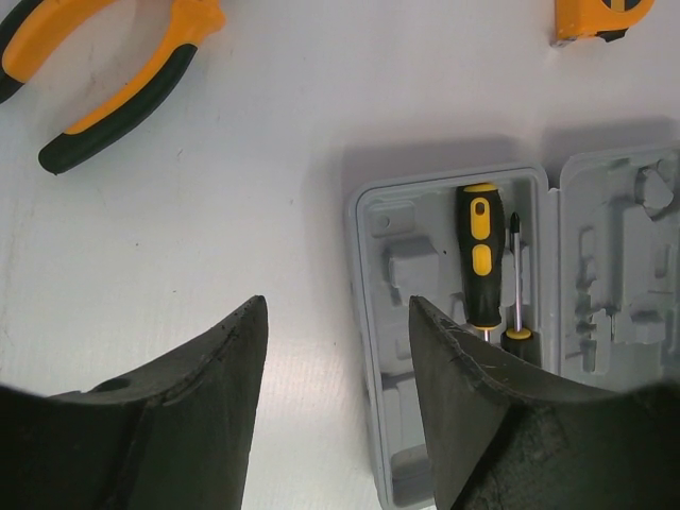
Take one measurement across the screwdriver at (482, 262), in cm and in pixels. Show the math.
Real size ≈ 2.1 cm
Edges: (462, 264), (501, 261)
Size in pixels = √((501 − 462)² + (264 − 261)²) = 39 px
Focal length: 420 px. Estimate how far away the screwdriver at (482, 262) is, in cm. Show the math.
Distance = focal length × real size / size in pixels = 420 × 2.1 / 39 = 22.6 cm
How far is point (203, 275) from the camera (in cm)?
21.4
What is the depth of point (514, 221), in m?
0.240
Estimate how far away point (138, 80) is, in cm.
17.5
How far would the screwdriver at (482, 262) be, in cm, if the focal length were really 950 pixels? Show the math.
Distance = focal length × real size / size in pixels = 950 × 2.1 / 39 = 51.2 cm
